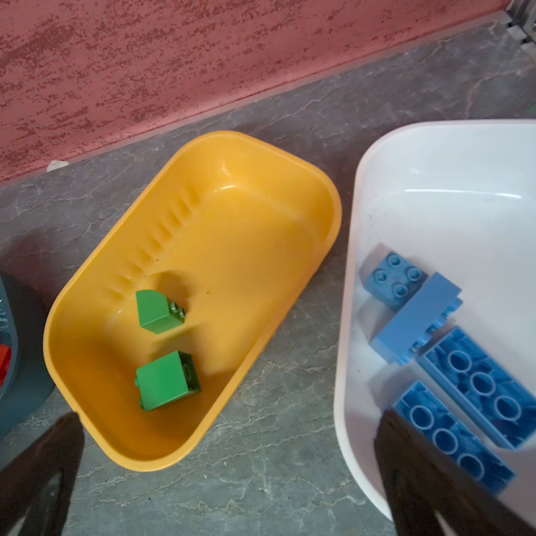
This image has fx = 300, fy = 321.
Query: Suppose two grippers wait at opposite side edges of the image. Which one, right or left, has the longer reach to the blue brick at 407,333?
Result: Left
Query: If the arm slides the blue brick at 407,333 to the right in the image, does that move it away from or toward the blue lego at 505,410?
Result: Toward
